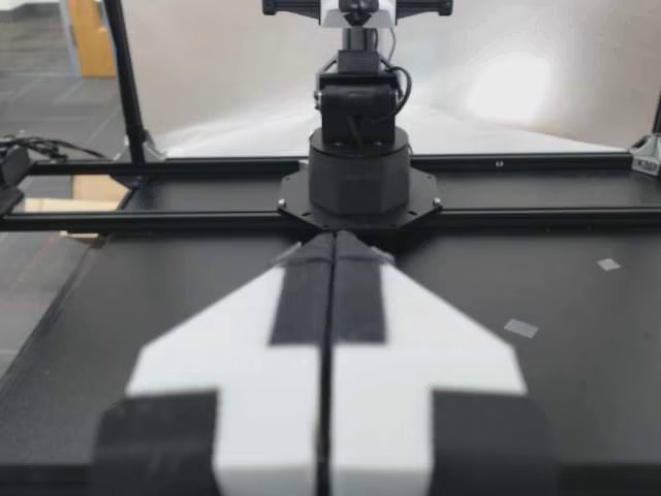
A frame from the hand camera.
From this vantage point, how far off is point 54,304? Use millimetres. No need to be exact. ~691 millimeters
How far into the scene is point 137,82, counting from the camera? Use millimetres. No need to be exact. ~981 millimeters
How far back from the lens is point 118,225? Use millimetres. No need to be exact. ~828 millimeters
Could you check if point 79,244 is closer to the camera than 1000 millimeters? Reply YES or NO. YES
